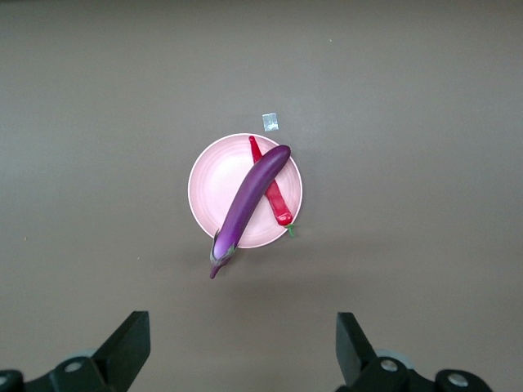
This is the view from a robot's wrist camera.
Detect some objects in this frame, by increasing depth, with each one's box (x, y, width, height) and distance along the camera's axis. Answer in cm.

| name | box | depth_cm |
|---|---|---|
| purple eggplant | [210, 145, 81, 133] | 51.6 |
| red chili pepper | [248, 136, 46, 101] | 52.9 |
| clear plastic piece | [262, 113, 17, 18] | 55.9 |
| pink plate | [188, 133, 114, 115] | 56.4 |

